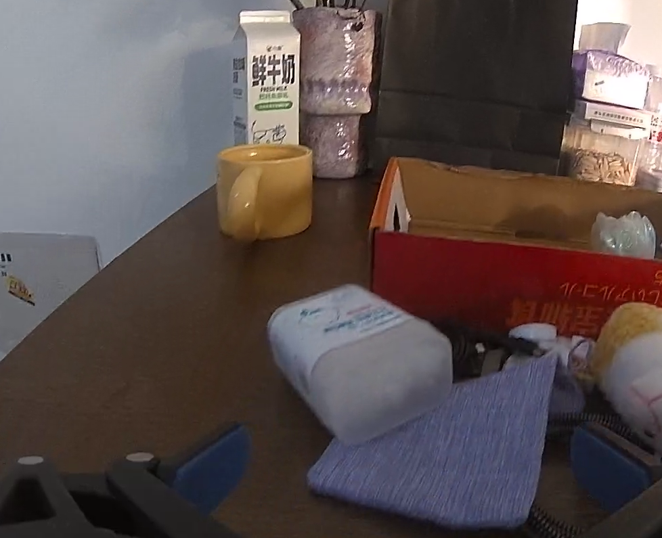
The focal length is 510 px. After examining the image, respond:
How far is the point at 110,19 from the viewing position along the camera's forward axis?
0.770 meters

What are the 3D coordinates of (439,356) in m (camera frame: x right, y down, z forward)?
(0.050, 0.040, 0.228)

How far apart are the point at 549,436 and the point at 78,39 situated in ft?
3.171

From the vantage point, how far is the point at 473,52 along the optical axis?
0.608 meters

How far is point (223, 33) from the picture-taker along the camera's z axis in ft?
2.480

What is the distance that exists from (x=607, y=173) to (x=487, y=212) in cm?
26.0

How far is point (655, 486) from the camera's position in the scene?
0.071 metres

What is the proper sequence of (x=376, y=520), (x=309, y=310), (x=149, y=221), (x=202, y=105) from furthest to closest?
(x=149, y=221) > (x=202, y=105) > (x=309, y=310) > (x=376, y=520)

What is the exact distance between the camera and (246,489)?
8.11 inches

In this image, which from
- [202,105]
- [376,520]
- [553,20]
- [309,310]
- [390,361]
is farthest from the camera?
[202,105]

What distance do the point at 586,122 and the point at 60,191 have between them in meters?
0.945

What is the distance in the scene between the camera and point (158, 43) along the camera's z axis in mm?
777

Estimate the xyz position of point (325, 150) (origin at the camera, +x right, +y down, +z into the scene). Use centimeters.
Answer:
(-1.0, -16.5, 69.6)

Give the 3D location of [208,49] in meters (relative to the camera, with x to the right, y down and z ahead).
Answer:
(-0.212, -0.362, 0.769)

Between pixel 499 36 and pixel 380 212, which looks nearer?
pixel 380 212

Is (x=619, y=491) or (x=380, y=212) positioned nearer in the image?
(x=619, y=491)

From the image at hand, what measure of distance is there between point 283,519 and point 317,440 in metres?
0.051

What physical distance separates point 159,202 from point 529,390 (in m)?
0.809

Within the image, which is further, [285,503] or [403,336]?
[403,336]

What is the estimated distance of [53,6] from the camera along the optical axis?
772 mm

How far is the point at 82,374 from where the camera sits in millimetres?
283

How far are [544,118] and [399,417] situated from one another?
0.537 meters

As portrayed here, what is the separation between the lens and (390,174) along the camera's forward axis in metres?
0.437
